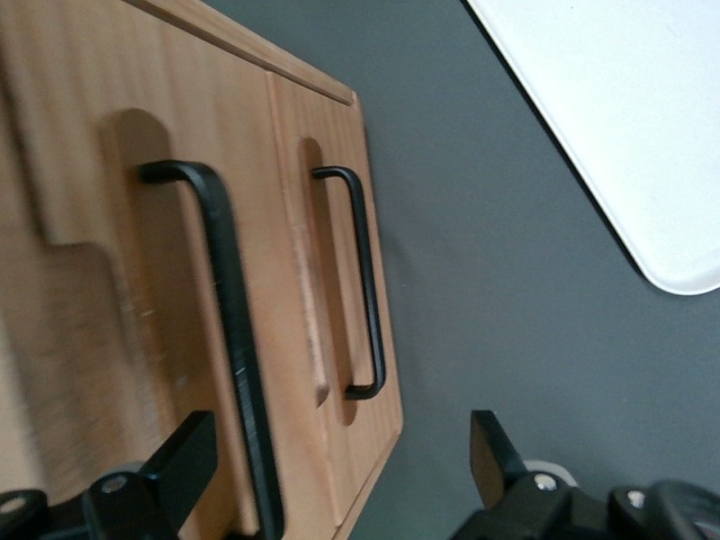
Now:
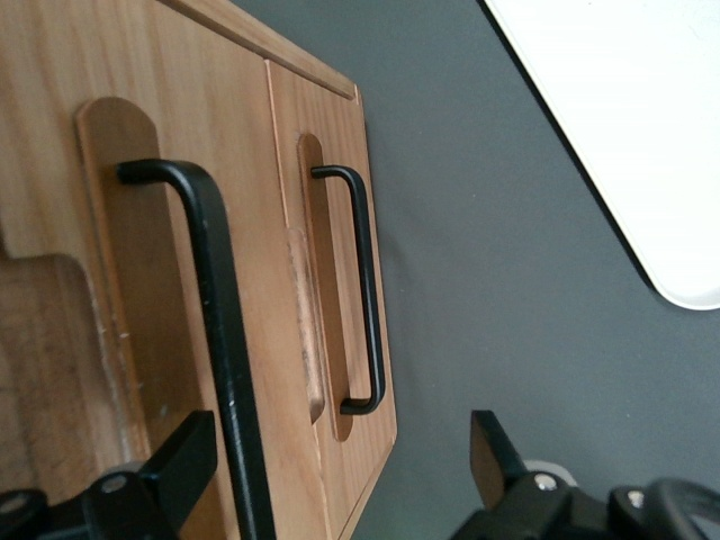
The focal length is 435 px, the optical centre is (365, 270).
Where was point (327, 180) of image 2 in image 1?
[328, 181]
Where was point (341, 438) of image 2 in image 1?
[346, 422]
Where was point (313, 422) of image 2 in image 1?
[318, 406]
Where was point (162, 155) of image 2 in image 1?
[177, 157]
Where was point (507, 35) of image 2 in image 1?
[496, 40]
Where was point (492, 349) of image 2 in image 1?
[491, 340]
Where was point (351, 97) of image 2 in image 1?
[350, 103]
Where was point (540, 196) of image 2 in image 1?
[532, 191]
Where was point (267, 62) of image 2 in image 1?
[269, 73]
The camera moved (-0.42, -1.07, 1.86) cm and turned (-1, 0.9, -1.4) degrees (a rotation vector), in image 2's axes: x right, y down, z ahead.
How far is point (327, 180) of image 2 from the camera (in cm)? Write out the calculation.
In image 1: (328, 181)
Lens distortion: small
Without the rotation = (328, 181) rotated by (1, -0.9, 1.4) degrees = (323, 172)
Parallax in y = 172 - 180 = -8 px, too small to triangulate
Depth ≈ 30.6 cm
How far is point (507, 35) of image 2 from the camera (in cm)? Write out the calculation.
In image 1: (496, 40)
Lens distortion: small
Without the rotation = (496, 40) rotated by (1, -0.9, 1.4) degrees = (495, 35)
Parallax in x = 495 - 507 = -12 px
Pixels from centre = 495 - 365 = 130 px
Depth = (focal length * move right - pixels from centre * move ahead) / parallax = (435 * (-0.42) - 130 * 1.86) / (-12) = (-182.7 - 241.8) / (-12) = -424.5 / (-12) = 35.4 cm
